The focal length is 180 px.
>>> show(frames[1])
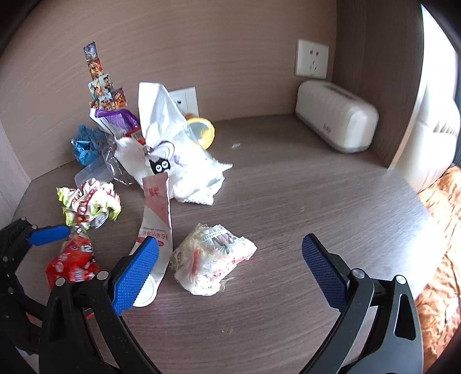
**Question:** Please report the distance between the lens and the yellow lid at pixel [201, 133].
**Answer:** 26.6 cm

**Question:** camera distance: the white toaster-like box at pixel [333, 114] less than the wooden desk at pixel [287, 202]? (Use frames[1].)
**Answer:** no

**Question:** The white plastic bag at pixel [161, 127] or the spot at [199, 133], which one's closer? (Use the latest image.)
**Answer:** the white plastic bag at pixel [161, 127]

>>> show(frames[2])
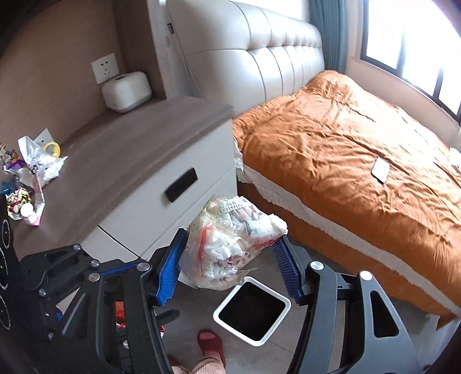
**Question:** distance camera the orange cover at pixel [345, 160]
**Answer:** 59.8 cm

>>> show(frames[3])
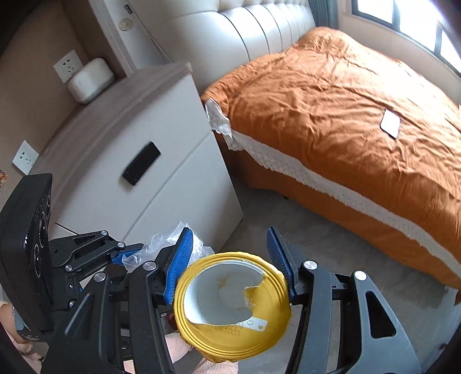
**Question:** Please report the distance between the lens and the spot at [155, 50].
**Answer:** 41.7 cm

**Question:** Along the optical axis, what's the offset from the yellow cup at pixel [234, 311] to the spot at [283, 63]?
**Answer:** 59.8 cm

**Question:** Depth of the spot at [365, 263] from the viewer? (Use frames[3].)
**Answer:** 64.1 cm

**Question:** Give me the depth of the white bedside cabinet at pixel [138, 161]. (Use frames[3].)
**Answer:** 25.5 cm

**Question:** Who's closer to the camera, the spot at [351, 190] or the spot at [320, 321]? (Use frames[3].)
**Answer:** the spot at [320, 321]

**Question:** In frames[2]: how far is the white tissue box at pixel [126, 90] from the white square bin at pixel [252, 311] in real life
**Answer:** 77.2 cm

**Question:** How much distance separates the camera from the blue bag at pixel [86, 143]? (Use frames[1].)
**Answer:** 24.2 cm

